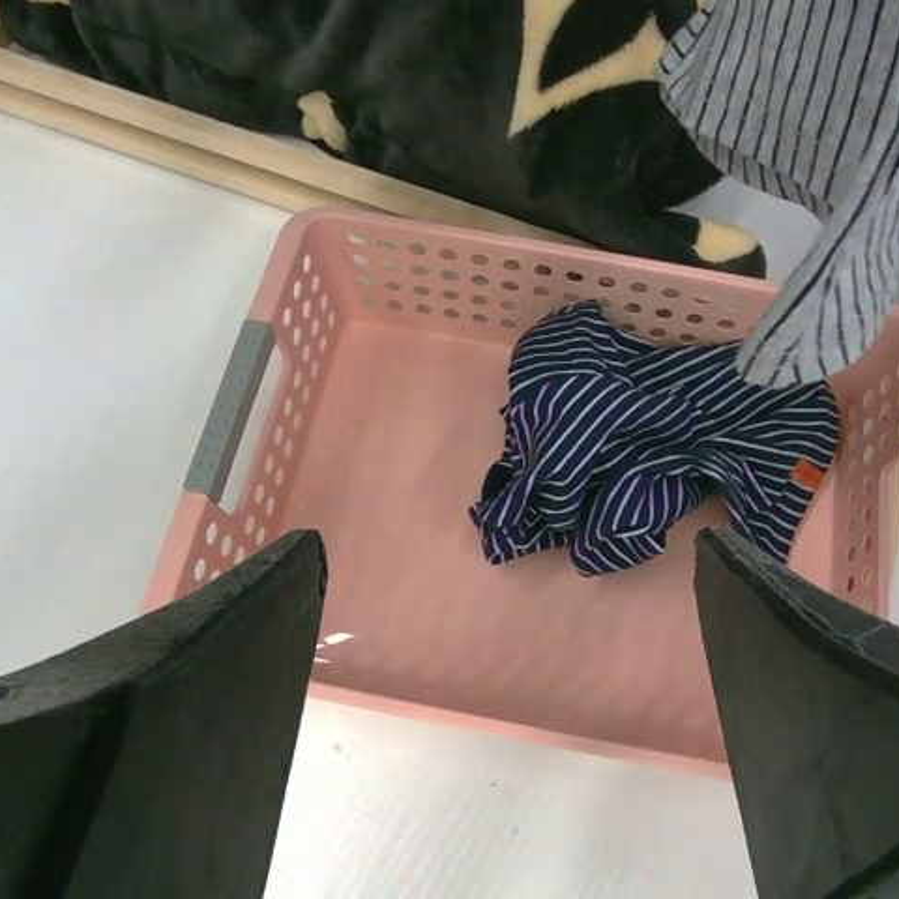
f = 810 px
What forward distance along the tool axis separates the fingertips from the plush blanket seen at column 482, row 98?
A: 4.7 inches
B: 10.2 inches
B: 10.2 inches

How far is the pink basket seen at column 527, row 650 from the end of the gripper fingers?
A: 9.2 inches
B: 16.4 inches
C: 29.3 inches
A: 9.2 inches

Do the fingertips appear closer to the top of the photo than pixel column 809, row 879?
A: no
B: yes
B: yes

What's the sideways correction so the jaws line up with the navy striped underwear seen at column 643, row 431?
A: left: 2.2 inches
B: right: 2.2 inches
B: right: 2.2 inches

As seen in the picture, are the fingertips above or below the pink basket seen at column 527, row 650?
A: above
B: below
A: above

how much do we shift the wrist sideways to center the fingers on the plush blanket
left: 0.5 inches

